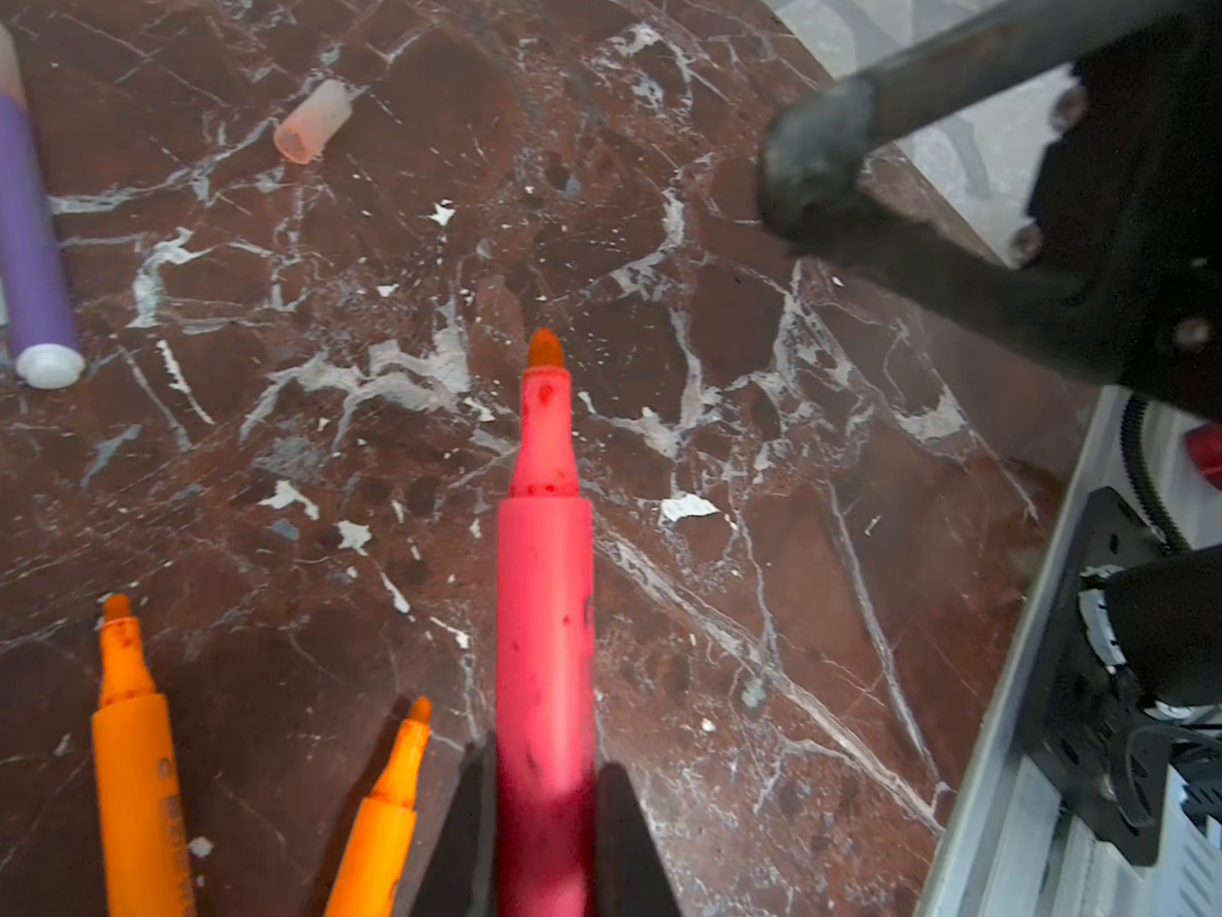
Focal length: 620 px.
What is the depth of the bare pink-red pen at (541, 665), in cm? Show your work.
Real span: about 1.3 cm
Endpoints: (497, 665), (589, 665)
Span in the image = 589 - 497 = 92 px
Depth = focal length * real span / span in the image = 620 * 1.3 / 92 = 8.8 cm
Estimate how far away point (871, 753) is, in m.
0.24
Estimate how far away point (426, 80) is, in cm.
30.4
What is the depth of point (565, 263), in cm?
28.9
